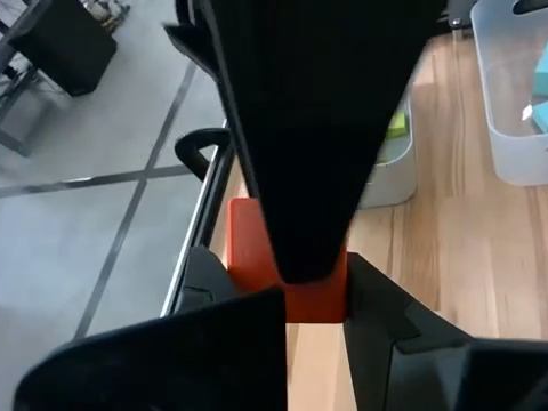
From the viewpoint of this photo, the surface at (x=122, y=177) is 7.6 feet away.
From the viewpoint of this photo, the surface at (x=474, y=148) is 1.2 feet away.
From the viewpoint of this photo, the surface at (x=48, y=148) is 9.9 feet away.
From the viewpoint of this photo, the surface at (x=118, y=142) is 8.5 feet away.
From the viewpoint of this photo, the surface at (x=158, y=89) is 8.9 feet away.
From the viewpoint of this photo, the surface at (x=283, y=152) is 0.2 feet away.
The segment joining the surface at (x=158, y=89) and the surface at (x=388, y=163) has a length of 8.9 feet.
